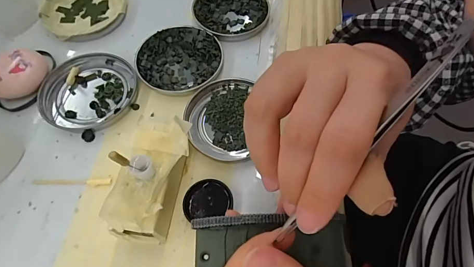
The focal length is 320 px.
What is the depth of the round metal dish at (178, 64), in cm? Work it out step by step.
Edges: (135, 60), (222, 60)
True size ≈ 8.3 cm
Size in pixels = 222 - 135 = 87 px
Depth = focal length · true size / size in pixels = 320 · 8.3 / 87 = 30.5 cm
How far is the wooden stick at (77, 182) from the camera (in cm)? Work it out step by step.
Edges: (33, 184), (112, 180)
True size ≈ 6.0 cm
Size in pixels = √((112 - 33)² + (184 - 180)²) = 79 px
Depth = focal length · true size / size in pixels = 320 · 6.0 / 79 = 24.3 cm
